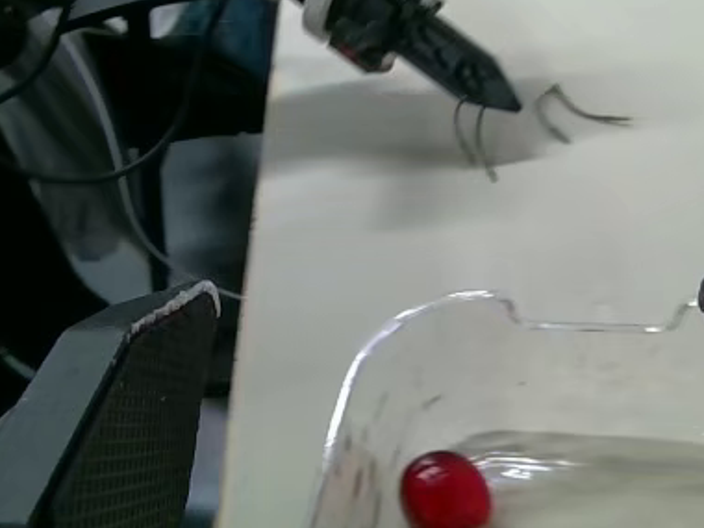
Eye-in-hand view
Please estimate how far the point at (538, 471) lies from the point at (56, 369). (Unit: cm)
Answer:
23.2cm
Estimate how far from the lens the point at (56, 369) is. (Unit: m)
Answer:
0.072m
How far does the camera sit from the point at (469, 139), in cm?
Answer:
39.3cm
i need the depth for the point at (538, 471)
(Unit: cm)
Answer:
27.1cm
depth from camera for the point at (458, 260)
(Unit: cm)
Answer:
34.4cm
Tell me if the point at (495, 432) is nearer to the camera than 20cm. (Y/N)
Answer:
N
